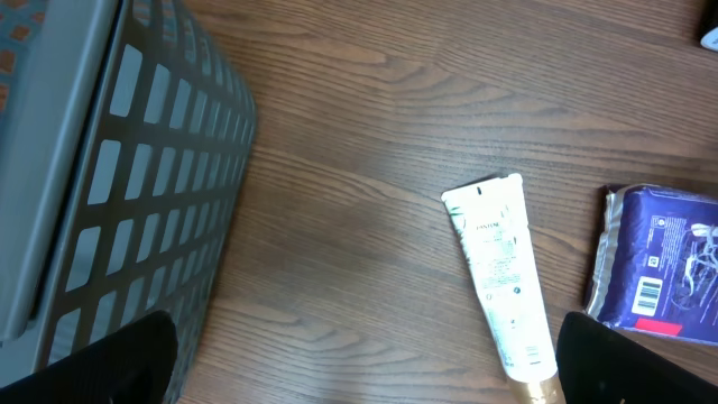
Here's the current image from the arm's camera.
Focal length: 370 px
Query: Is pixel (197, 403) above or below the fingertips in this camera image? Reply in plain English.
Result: Pixel (197, 403) appears below the fingertips in the camera image.
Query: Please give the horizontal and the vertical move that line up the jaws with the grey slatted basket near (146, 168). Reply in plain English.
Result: Aiming the tool tip at the grey slatted basket near (146, 168) without moving forward requires 0.10 metres to the left and 0.01 metres up.
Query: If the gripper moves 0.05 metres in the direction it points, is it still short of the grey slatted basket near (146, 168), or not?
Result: yes
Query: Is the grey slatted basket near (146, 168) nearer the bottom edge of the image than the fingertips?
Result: No.
